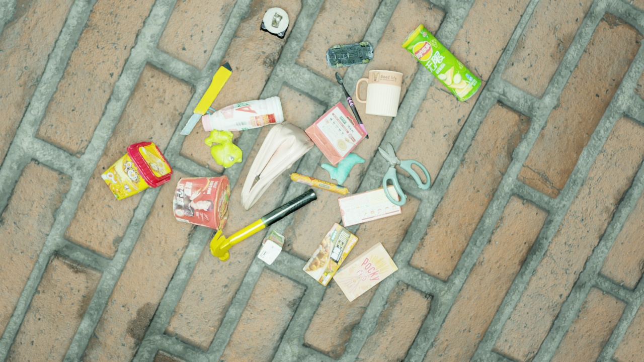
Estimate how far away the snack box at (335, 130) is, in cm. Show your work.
Edge pixels: (321, 115), (351, 151)
Physical size parallel to the image plane ≈ 11.7 cm
Apparent size = sqrt((351 - 321)^2 + (151 - 115)^2) = 47 px
Focal length ≈ 460 px
Distance from the camera = focal length * physical size / apparent size = 460 * 11.7 / 47 = 114.5 cm
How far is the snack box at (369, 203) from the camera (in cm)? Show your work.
Edge pixels: (340, 212), (398, 197)
Physical size parallel to the image plane ≈ 15.8 cm
Apparent size = sqrt((398 - 340)^2 + (212 - 197)^2) = 60 px
Distance from the camera = focal length * physical size / apparent size = 460 * 15.8 / 60 = 121.1 cm
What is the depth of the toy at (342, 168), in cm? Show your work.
Edge pixels: (355, 153), (331, 178)
Physical size parallel to the image plane ≈ 9.0 cm
Apparent size = sqrt((355 - 331)^2 + (178 - 153)^2) = 35 px
Distance from the camera = focal length * physical size / apparent size = 460 * 9.0 / 35 = 118.3 cm
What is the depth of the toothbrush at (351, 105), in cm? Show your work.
Edge pixels: (336, 72), (367, 138)
Physical size parallel to the image plane ≈ 18.6 cm
Apparent size = sqrt((367 - 336)^2 + (138 - 72)^2) = 73 px
Distance from the camera = focal length * physical size / apparent size = 460 * 18.6 / 73 = 117.2 cm
